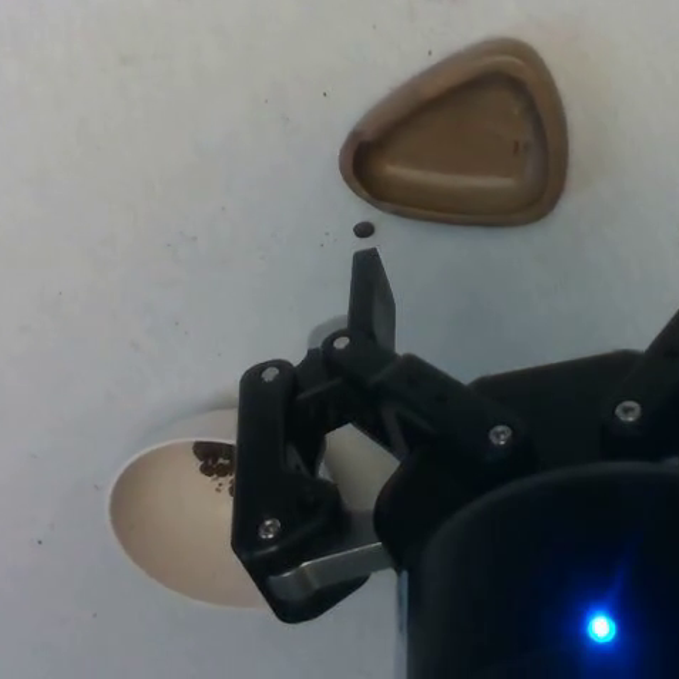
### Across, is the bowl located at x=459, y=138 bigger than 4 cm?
yes

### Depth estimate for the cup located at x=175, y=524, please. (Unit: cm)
47.9

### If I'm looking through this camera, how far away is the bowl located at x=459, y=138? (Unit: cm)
37.0

